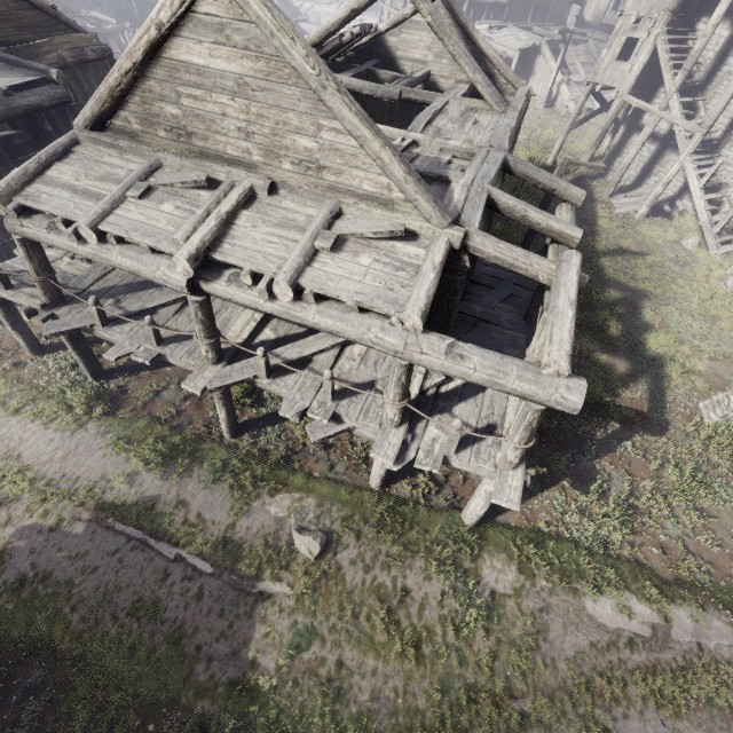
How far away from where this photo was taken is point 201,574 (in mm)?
7992

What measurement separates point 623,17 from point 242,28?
2302cm

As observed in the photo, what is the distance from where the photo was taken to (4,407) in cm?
1005

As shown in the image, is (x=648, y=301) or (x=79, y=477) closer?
(x=79, y=477)

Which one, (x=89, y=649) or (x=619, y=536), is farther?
(x=619, y=536)

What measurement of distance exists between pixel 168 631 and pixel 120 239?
7.77m

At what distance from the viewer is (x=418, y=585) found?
8.10m

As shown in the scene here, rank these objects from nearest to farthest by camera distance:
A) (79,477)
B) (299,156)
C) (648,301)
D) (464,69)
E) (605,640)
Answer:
1. (299,156)
2. (605,640)
3. (79,477)
4. (464,69)
5. (648,301)

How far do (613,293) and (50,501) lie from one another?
2047 cm

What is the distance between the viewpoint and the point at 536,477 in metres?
10.2

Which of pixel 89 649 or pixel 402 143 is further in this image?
pixel 402 143

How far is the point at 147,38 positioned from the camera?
21.1 ft

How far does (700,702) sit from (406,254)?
10253 mm

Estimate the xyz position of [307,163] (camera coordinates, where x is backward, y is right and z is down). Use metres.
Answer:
(-7.05, -1.13, -3.91)

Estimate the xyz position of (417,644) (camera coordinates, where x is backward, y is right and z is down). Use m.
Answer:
(-7.45, 1.04, 5.65)

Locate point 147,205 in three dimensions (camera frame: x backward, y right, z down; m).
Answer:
(-7.22, -4.32, -3.17)

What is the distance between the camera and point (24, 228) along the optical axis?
7.47m

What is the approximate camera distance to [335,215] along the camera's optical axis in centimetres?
714

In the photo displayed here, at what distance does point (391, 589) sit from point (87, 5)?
64000 mm

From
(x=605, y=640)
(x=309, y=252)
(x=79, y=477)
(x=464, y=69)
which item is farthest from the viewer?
(x=464, y=69)

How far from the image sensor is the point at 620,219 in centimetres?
1998

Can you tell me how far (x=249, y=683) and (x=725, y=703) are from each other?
9132 mm

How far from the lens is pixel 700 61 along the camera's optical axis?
1794cm
